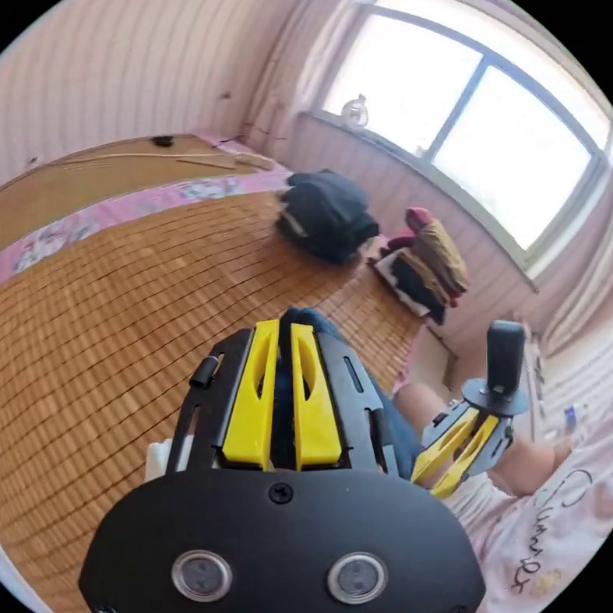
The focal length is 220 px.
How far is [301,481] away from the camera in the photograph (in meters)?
0.04

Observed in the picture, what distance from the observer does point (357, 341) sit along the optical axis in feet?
1.81

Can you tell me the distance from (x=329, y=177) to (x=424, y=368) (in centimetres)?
151.6

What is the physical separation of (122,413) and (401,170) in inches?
73.79

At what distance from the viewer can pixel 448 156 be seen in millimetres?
1214

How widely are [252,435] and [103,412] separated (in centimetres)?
37.4

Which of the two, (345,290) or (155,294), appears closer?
(155,294)

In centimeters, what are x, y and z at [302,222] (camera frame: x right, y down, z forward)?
(-0.9, -24.1, 60.7)

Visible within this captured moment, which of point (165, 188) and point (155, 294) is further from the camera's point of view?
point (165, 188)

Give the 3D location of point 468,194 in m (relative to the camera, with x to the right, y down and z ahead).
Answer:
(1.185, -0.826, 1.246)

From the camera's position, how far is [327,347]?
10.0 centimetres

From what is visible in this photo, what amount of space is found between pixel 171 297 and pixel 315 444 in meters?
0.47

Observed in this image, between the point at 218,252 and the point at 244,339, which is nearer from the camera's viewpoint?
the point at 244,339

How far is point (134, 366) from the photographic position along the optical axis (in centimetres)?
30.3

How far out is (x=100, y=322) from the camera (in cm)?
31.2

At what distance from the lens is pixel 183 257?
0.50 meters

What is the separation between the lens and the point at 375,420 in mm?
70

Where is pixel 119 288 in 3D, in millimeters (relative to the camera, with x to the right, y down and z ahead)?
(-406, -47, 372)

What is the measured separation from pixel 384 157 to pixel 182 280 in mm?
1625

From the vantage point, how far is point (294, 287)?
584mm

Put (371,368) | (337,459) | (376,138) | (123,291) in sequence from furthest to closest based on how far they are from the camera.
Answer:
1. (376,138)
2. (371,368)
3. (123,291)
4. (337,459)

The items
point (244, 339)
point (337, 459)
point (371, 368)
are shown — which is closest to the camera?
point (337, 459)

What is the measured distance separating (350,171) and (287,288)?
1.47 m
